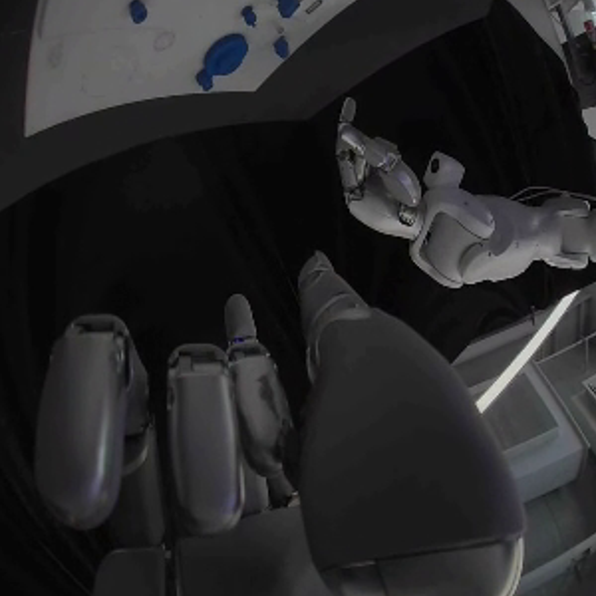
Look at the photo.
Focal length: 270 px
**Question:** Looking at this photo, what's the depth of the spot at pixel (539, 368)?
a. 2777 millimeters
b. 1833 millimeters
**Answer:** b.

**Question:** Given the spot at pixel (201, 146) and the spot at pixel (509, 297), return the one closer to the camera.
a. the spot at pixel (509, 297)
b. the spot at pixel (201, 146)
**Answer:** b.

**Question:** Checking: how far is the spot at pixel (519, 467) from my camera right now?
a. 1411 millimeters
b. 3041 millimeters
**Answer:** a.

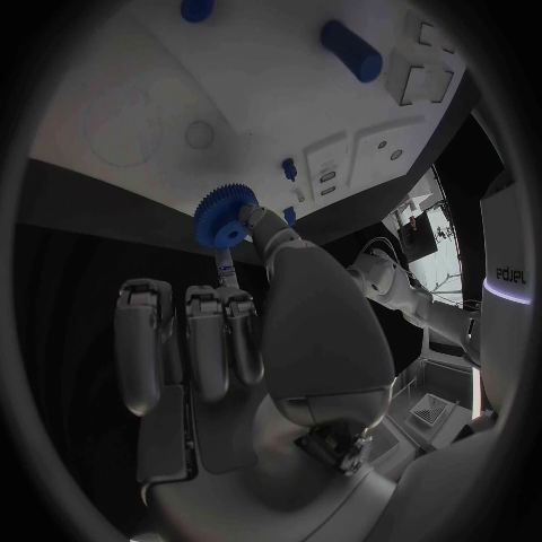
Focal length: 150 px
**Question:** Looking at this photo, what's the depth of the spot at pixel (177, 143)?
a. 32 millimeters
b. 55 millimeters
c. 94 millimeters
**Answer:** c.

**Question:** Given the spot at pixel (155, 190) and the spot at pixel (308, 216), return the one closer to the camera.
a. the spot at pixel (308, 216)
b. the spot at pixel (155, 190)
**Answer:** b.

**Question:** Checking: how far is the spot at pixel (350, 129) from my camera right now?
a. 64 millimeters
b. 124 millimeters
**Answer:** b.

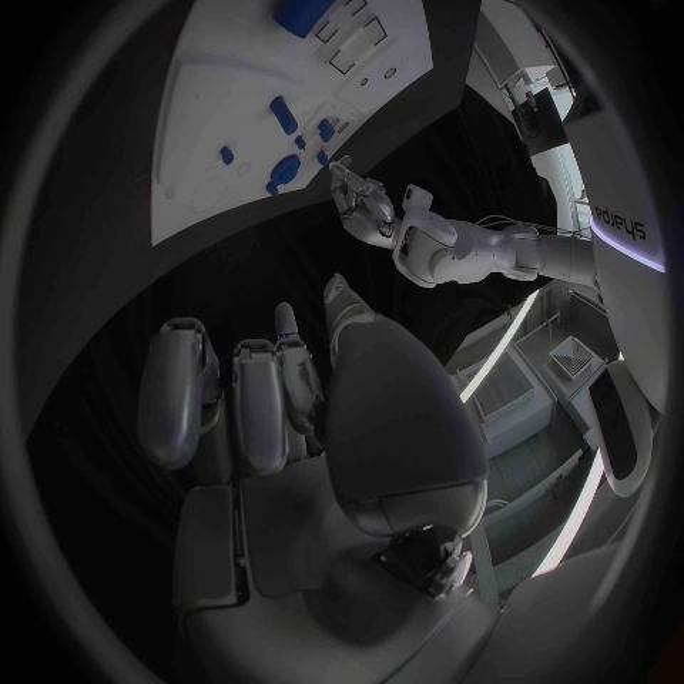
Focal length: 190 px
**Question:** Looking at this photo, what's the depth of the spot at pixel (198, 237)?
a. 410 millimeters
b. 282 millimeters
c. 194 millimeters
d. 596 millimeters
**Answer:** b.

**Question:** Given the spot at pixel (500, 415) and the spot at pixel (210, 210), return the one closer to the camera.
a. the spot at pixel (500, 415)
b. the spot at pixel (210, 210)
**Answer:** b.

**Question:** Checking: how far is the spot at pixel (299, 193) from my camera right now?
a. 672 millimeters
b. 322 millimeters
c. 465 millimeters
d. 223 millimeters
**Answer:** c.

